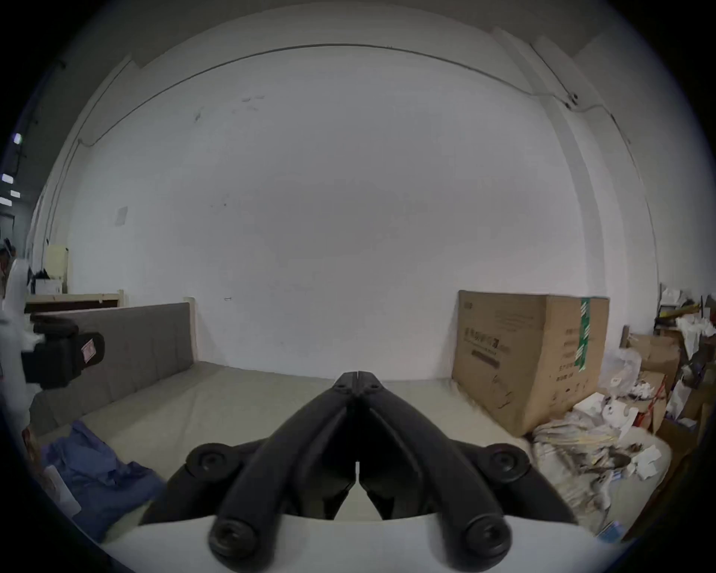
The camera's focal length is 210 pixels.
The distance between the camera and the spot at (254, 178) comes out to 1.027 m.
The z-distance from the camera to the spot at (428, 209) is 1.056 m.
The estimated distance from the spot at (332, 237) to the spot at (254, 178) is 0.605 m.
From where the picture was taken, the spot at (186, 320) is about 0.927 m away.
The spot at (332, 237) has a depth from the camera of 1.043 m.
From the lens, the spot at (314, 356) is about 1.039 m away.
